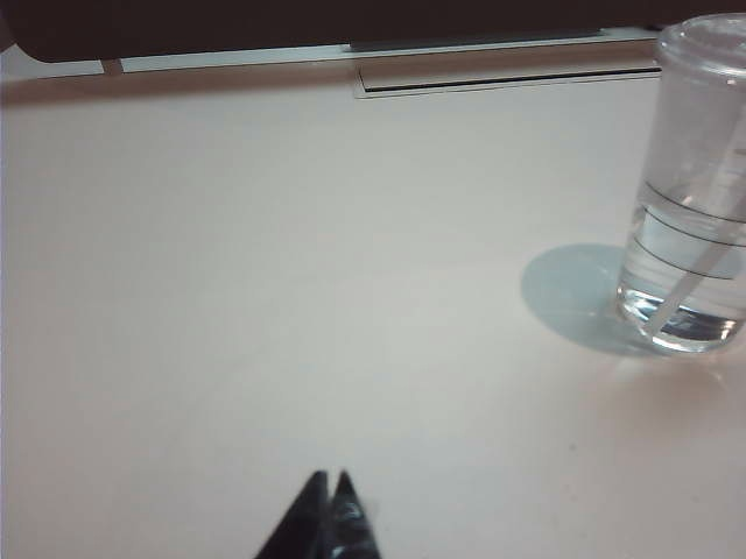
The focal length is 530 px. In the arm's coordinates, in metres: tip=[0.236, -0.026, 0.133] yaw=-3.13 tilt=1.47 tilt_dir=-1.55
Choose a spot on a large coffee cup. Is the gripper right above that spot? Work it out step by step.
Large coffee cup: at (694, 223)
Spot straight below the gripper: below the image
Offset right in the image ≈ 0.146 m
Offset up in the image ≈ 0.159 m
Image right, in the arm's axes = (cos(yaw), sin(yaw)) = (cos(-3.13), sin(-3.13)) = (-1.000, -0.012)
Image up, in the arm's axes = (-sin(yaw), cos(yaw)) = (0.012, -1.000)
Move = offset right · image right + offset up · image up = 0.146 · (-1.000, -0.012) + 0.159 · (0.012, -1.000) = (-0.144, -0.161) m
Target = tip + move = (0.236, -0.026) + (-0.144, -0.161) = (0.092, -0.187) m
Length of the move = √((-0.144)² + (-0.161)²) = 0.216 m
Lined up (within 0.02 m)? 0.216 ≥ 0.02, so no
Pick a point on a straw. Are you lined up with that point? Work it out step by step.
Straw: at (699, 274)
Spot straight below the gripper: below the image
Offset right in the image ≈ 0.156 m
Offset up in the image ≈ 0.159 m
Image right, in the arm's axes = (cos(yaw), sin(yaw)) = (cos(-3.13), sin(-3.13)) = (-1.000, -0.012)
Image up, in the arm's axes = (-sin(yaw), cos(yaw)) = (0.012, -1.000)
Move = offset right · image right + offset up · image up = 0.156 · (-1.000, -0.012) + 0.159 · (0.012, -1.000) = (-0.154, -0.161) m
Target = tip + move = (0.236, -0.026) + (-0.154, -0.161) = (0.082, -0.187) m
Length of the move = √((-0.154)² + (-0.161)²) = 0.223 m
Lined up (within 0.02 m)? 0.223 ≥ 0.02, so no
